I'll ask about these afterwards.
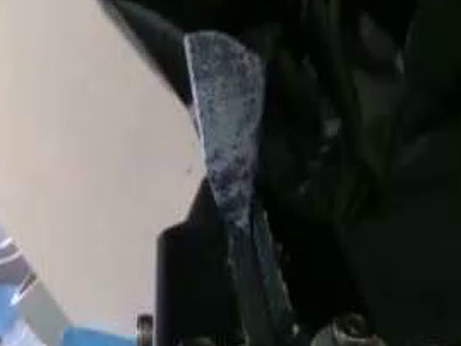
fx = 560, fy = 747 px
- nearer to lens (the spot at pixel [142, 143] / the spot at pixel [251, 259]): The spot at pixel [251, 259].
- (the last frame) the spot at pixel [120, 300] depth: 23.3 inches.
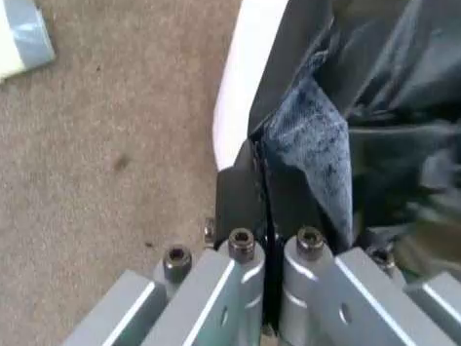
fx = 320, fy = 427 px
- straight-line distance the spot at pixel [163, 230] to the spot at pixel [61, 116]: 6.3 inches.
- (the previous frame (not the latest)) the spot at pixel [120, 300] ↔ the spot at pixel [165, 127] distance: 7.9 inches.
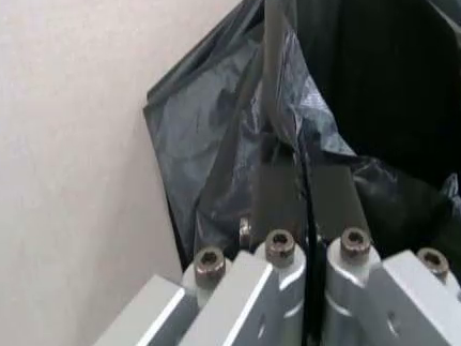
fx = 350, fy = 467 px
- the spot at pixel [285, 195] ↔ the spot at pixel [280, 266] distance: 0.9 inches.
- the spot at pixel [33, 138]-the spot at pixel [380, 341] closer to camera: The spot at pixel [380, 341].
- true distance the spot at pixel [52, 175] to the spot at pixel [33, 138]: 0.8 inches.
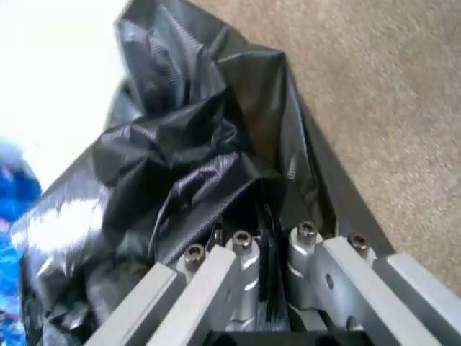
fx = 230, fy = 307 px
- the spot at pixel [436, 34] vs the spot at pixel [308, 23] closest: The spot at pixel [436, 34].
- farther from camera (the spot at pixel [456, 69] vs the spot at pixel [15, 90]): The spot at pixel [15, 90].
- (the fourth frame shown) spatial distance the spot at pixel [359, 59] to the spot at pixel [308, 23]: 3.6 inches.
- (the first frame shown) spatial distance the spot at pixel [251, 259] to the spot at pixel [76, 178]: 17.6 inches.
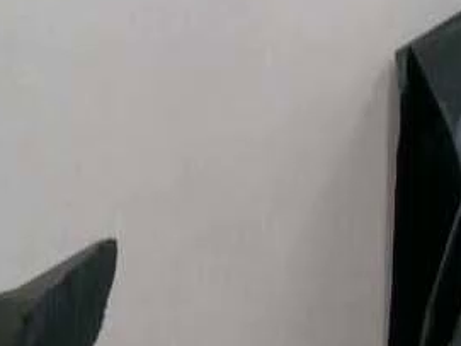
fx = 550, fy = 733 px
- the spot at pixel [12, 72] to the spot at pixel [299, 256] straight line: 9.8 inches.
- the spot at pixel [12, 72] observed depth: 17.7 inches.
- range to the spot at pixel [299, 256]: 18.2 inches.
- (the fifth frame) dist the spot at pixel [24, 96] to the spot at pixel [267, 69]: 7.4 inches.
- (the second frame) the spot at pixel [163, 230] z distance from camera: 15.2 inches.
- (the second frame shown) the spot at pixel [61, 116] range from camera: 14.9 inches.
